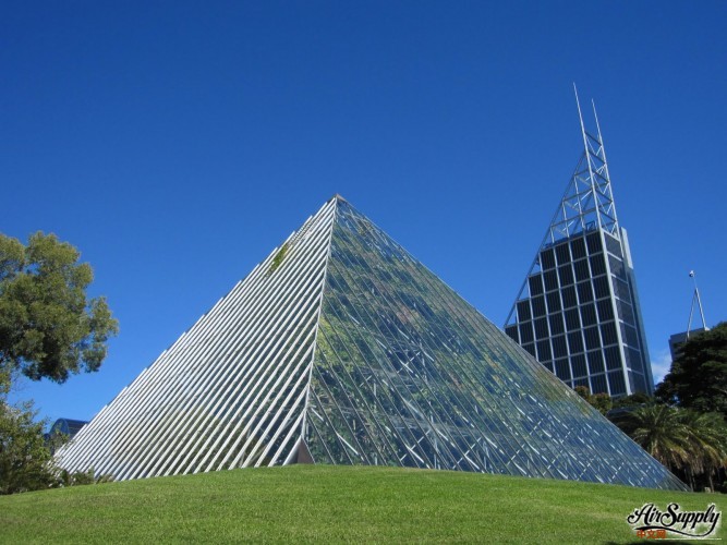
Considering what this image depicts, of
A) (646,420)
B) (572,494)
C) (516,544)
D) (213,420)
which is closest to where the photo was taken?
(516,544)

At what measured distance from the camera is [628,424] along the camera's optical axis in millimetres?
39438

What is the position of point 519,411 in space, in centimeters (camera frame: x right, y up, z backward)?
(642, -573, -2705)

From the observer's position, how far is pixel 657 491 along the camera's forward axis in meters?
19.2

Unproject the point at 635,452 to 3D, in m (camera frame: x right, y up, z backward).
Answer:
(12.73, -8.43, -30.67)

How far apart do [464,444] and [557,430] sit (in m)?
8.37

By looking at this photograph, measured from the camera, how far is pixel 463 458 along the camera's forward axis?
2012 centimetres

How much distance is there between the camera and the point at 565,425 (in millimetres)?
28938

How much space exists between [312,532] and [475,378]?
17.7 meters

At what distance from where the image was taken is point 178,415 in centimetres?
2473

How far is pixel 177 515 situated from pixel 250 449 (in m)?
6.45

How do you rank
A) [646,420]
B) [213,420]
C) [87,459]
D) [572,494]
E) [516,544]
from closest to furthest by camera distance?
[516,544]
[572,494]
[213,420]
[87,459]
[646,420]

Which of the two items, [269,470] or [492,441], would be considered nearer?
[269,470]

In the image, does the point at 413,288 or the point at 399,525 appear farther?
the point at 413,288

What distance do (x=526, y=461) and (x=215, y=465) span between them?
10564 mm

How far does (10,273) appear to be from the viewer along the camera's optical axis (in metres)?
23.9

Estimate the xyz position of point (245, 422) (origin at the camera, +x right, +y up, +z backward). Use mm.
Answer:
(-3525, -4488, -19656)

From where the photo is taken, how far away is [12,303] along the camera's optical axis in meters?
22.6

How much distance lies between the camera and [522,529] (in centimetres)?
1116

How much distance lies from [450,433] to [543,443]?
18.8ft

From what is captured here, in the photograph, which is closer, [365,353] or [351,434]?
[351,434]

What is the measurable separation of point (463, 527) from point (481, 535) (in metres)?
0.64

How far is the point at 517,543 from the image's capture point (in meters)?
10.1
